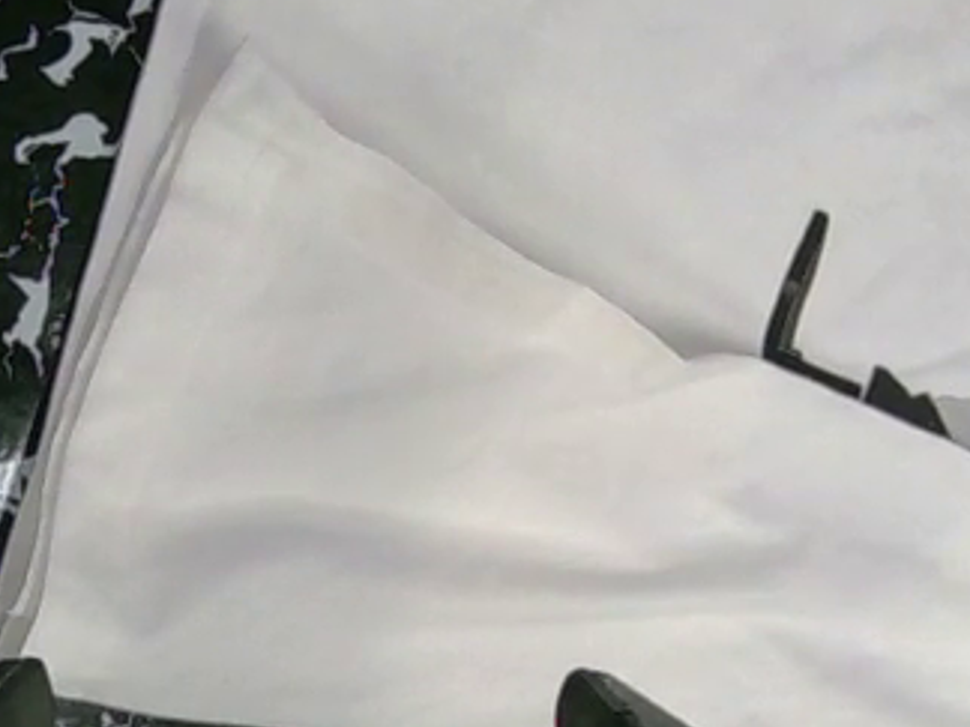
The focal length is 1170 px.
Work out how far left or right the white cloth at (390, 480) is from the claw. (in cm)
Looks like 1.9 centimeters right.
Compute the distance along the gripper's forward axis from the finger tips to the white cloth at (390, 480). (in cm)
Around 11.9 centimeters forward.
